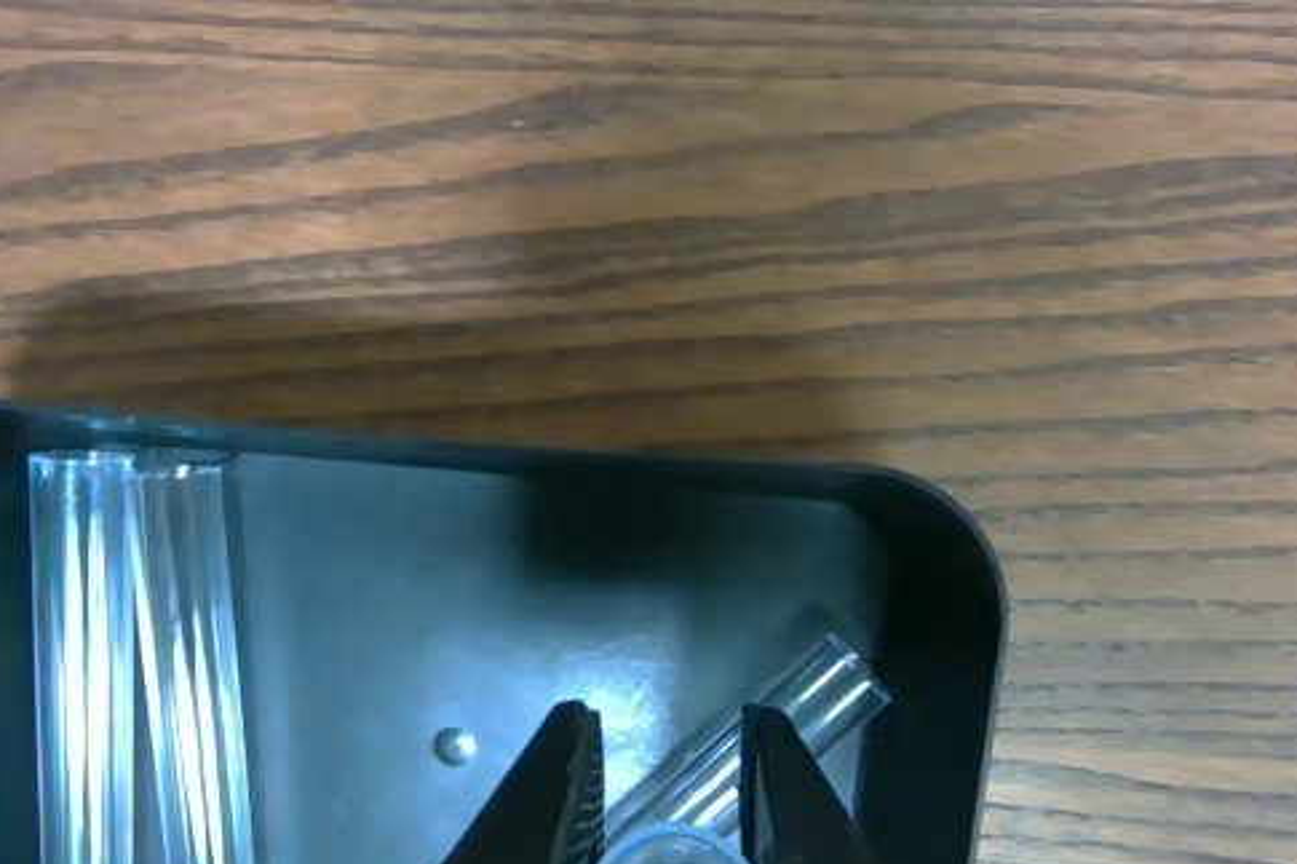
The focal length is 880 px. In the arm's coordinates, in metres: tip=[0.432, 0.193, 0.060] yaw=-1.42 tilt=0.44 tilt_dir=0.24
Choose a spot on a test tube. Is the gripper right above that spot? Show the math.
Test tube: at (81, 480)
Where the gripper would land: (690, 623)
Error right in the picture: about -0.115 m
Error up in the picture: about 0.026 m
Picture right, in the arm's axes = (cos(yaw), sin(yaw)) = (cos(-1.42), sin(-1.42)) = (0.150, -0.989)
Picture up, in the arm's axes = (-sin(yaw), cos(yaw)) = (0.989, 0.150)
Move = error right * picture right + error up * picture up = -0.115 * (0.150, -0.989) + 0.026 * (0.989, 0.150) = (0.008, 0.118) m
New position = tip + move = (0.432, 0.193) + (0.008, 0.118) = (0.440, 0.311) m
Distance to move = sqrt(0.008^2 + 0.118^2) = 0.118 m
Lined up (within 0.02 m)? 0.118 >= 0.02, so no
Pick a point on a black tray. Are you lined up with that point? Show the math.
Black tray: at (488, 579)
Where the gripper would land: (690, 623)
Error right in the picture: about -0.040 m
Error up in the picture: about 0.007 m
Picture right, in the arm's axes = (cos(yaw), sin(yaw)) = (cos(-1.42), sin(-1.42)) = (0.150, -0.989)
Picture up, in the arm's axes = (-sin(yaw), cos(yaw)) = (0.989, 0.150)
Move = error right * picture right + error up * picture up = -0.040 * (0.150, -0.989) + 0.007 * (0.989, 0.150) = (0.001, 0.041) m
New position = tip + move = (0.432, 0.193) + (0.001, 0.041) = (0.433, 0.234) m
Distance to move = sqrt(0.001^2 + 0.041^2) = 0.041 m
Lined up (within 0.02 m)? 0.041 >= 0.02, so no
